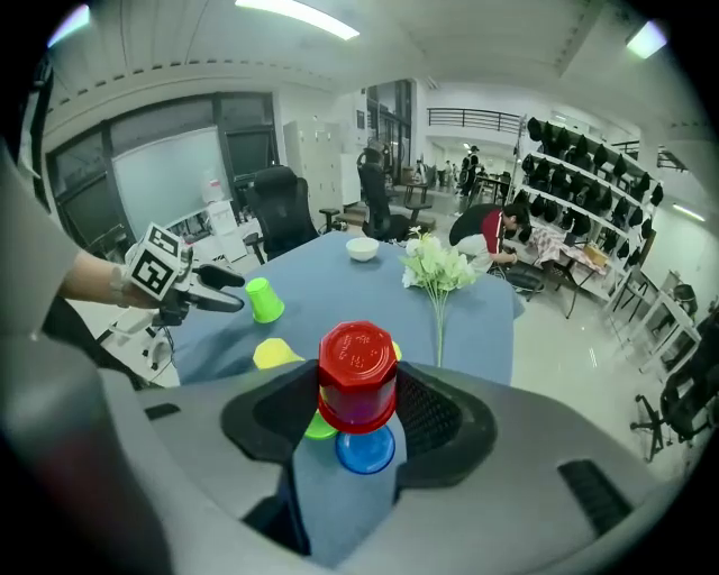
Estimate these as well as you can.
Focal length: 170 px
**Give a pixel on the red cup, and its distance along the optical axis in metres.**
column 357, row 376, 0.09 metres

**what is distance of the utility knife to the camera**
Not in frame.

